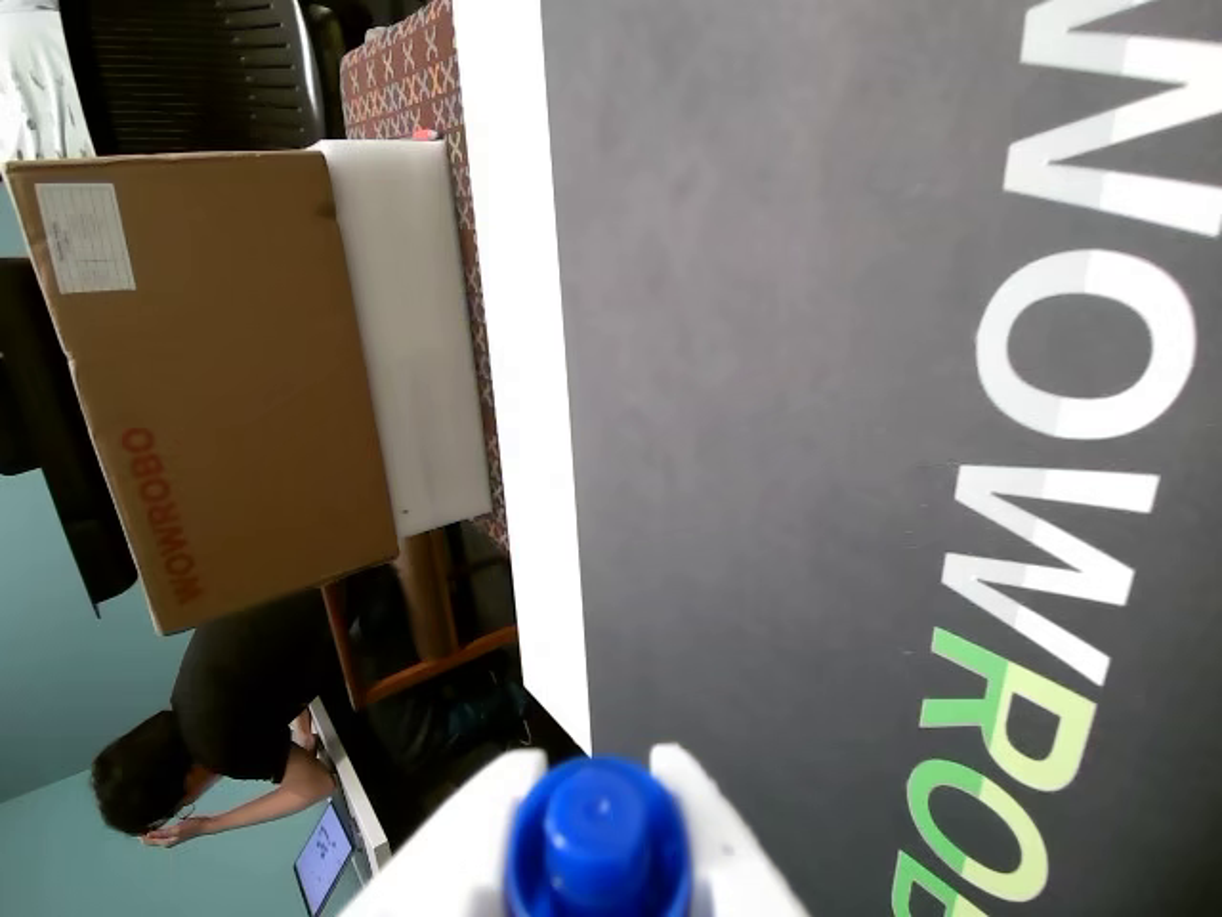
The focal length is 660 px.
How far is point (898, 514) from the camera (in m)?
0.180
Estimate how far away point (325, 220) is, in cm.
59.2
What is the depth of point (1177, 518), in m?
0.129
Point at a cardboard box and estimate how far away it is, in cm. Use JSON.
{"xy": [193, 272], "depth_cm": 54.4}
